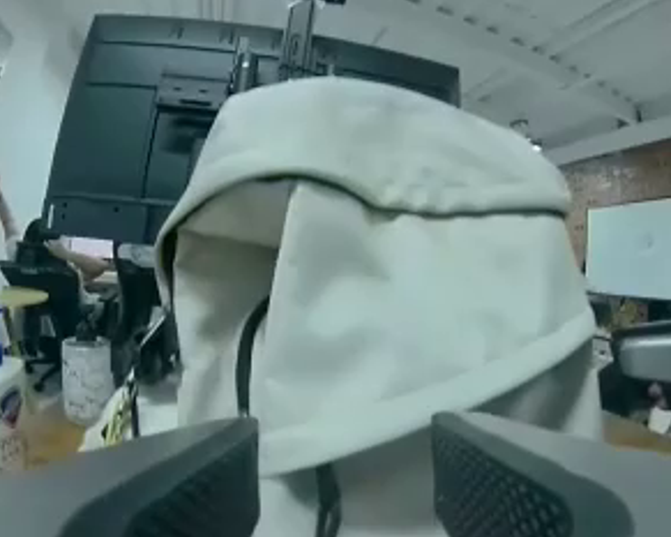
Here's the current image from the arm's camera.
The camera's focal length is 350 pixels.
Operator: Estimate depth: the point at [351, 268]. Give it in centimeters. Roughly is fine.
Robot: 19 cm.
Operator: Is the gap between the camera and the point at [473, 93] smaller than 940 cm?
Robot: Yes.
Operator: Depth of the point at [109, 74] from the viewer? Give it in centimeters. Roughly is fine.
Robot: 85 cm.
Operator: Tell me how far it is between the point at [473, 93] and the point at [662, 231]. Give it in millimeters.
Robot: 2674 mm.
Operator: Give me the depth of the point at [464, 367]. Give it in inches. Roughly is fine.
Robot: 7 in.
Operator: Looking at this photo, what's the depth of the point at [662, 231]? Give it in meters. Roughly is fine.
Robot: 2.73 m.
